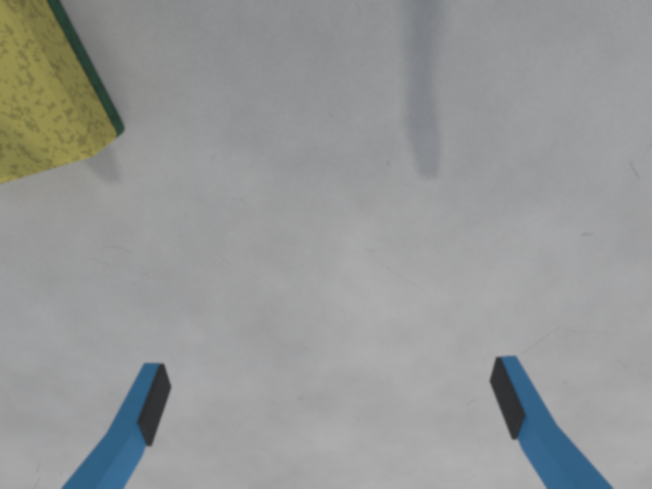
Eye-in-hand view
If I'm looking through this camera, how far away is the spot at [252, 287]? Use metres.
The spot at [252, 287] lies at roughly 0.180 m from the camera.
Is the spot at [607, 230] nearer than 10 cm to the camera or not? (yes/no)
no
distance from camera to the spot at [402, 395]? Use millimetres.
Along the camera's viewing axis, the spot at [402, 395] is 212 mm out.
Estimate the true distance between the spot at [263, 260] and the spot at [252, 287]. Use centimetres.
Taking depth into account, the spot at [263, 260] and the spot at [252, 287] are 1.4 cm apart.
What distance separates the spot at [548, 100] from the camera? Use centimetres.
The range from the camera to the spot at [548, 100] is 14.2 cm.
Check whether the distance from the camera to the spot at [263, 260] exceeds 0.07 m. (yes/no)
yes
